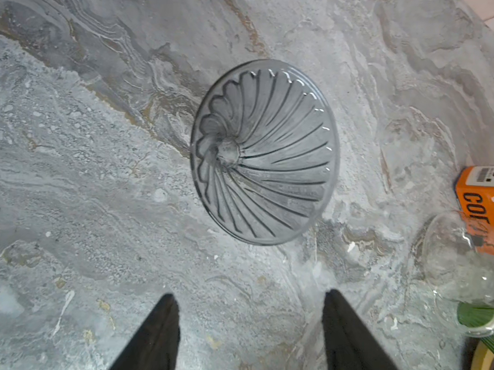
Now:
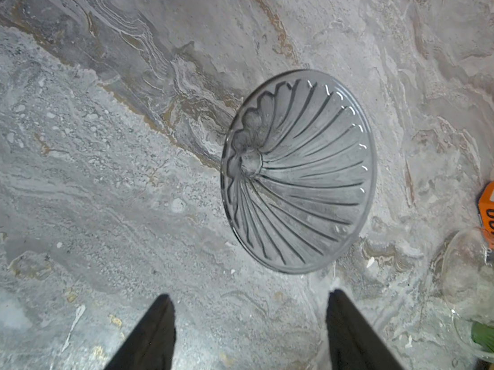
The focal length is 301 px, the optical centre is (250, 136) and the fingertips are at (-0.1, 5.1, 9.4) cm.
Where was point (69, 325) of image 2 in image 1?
[59, 309]
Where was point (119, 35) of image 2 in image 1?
[99, 39]
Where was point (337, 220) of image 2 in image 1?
[307, 198]
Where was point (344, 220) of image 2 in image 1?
[313, 197]
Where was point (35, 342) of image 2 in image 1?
[27, 326]
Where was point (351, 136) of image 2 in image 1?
[315, 119]
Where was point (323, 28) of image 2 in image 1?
[292, 27]
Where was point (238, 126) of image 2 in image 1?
[205, 111]
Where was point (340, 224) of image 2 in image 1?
[310, 201]
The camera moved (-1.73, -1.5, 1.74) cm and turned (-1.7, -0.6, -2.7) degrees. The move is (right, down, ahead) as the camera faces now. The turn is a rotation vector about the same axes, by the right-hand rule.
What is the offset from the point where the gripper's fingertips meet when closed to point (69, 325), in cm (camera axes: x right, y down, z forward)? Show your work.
Match in image 1: (59, 309)
Lens distortion: small
Corrected for the turn = (59, 309) rotated by (1.7, 0.6, 2.7) degrees = (59, 287)
Parallax in y = 287 - 325 = -38 px
Pixels from centre = 287 - 136 = 151 px
Depth = (focal length * move down - pixels from centre * move ahead) / parallax = (301 * (-1.5) - 151 * 1.74) / (-38) = (-451.5 - 262.74) / (-38) = -714.24 / (-38) = 18.8 cm
Right of the camera ~ -11.3 cm
Down from the camera ~ 11.0 cm
From the fingertips = (right, down, depth) - fingertips = (-11.3, 11.0, 18.8) - (-0.1, 5.1, 9.4) = (-11.2, 5.9, 9.4) cm
If I closed now, would that point be between the fingertips? no
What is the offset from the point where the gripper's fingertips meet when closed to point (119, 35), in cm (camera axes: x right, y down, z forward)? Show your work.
Match in image 1: (99, 39)
Lens distortion: small
Corrected for the turn = (99, 39) rotated by (1.7, 0.6, 2.7) degrees = (106, 23)
Parallax in x = 106 - 119 = -13 px
Pixels from centre = 106 - 250 = -144 px
Depth = (focal length * move right - pixels from centre * move ahead) / parallax = (301 * (-1.73) - (-144) * 1.74) / (-13) = (-520.73 - (-250.56)) / (-13) = -270.17 / (-13) = 20.8 cm
Right of the camera ~ -9.0 cm
Down from the camera ~ -6.6 cm
From the fingertips = (right, down, depth) - fingertips = (-9.0, -6.6, 20.8) - (-0.1, 5.1, 9.4) = (-8.9, -11.7, 11.4) cm
If I closed now, would that point be between the fingertips? no
